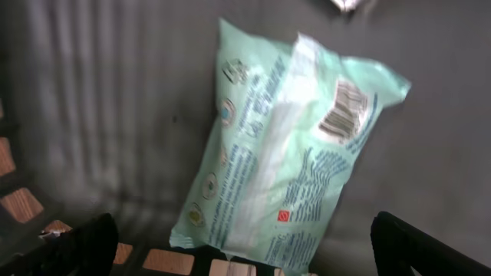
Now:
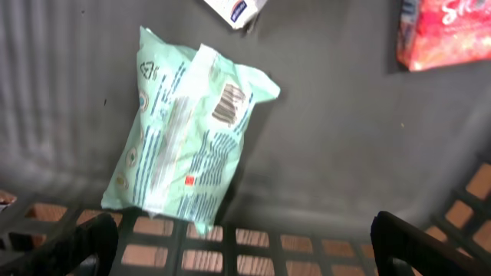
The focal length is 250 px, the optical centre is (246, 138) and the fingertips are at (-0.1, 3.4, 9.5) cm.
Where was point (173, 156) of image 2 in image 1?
[265, 184]
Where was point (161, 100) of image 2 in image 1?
[254, 110]
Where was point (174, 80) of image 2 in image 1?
[271, 82]
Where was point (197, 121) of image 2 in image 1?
[298, 136]
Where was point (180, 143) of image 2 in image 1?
[275, 167]
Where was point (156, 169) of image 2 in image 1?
[244, 202]
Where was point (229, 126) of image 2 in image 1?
[340, 142]
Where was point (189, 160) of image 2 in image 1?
[284, 189]
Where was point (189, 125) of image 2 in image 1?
[287, 142]
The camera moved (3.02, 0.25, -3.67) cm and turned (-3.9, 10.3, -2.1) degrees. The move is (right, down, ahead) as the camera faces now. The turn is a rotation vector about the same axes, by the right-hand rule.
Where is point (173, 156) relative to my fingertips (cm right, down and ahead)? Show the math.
Same point in image 1: (265, 184)
Lens distortion: small
Corrected for the turn = (265, 184) rotated by (3.9, -10.3, 2.1) degrees = (219, 167)
Shift in x = 219 - 173 = 46 px
Pixels from centre = 219 - 246 = -27 px
Depth = (focal length · move right - pixels from centre · move ahead) / shift = (250 · 3.02 - (-27) · (-3.67)) / 46 = (755 - 99.09) / 46 = 655.91 / 46 = 14.3 cm
Right of the camera = (x - centre x) · depth / focal length = (173 - 246) · 14.3 / 250 = -4.2 cm
Down from the camera = (y - centre y) · depth / focal length = (156 - 138) · 14.3 / 250 = 1.0 cm
Offset = (right, down, depth) - fingertips = (-4.2, 1.0, 14.3) - (-0.1, 3.4, 9.5) = (-4.1, -2.4, 4.8) cm
Would closing now pinch that exact spot? no
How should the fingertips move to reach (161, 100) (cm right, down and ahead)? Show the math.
Same point in image 1: (254, 110)
Lens distortion: small
Corrected for the turn = (254, 110) rotated by (3.9, -10.3, 2.1) degrees = (210, 92)
Shift in x = 210 - 161 = 49 px
Pixels from centre = 210 - 246 = -36 px
Depth = (focal length · move right - pixels from centre · move ahead) / shift = (250 · 3.02 - (-36) · (-3.67)) / 49 = (755 - 132.12) / 49 = 622.88 / 49 = 12.7 cm
Right of the camera = (x - centre x) · depth / focal length = (161 - 246) · 12.7 / 250 = -4.3 cm
Down from the camera = (y - centre y) · depth / focal length = (100 - 138) · 12.7 / 250 = -1.9 cm
Offset = (right, down, depth) - fingertips = (-4.3, -1.9, 12.7) - (-0.1, 3.4, 9.5) = (-4.2, -5.3, 3.2) cm
Would closing now pinch that exact spot? no
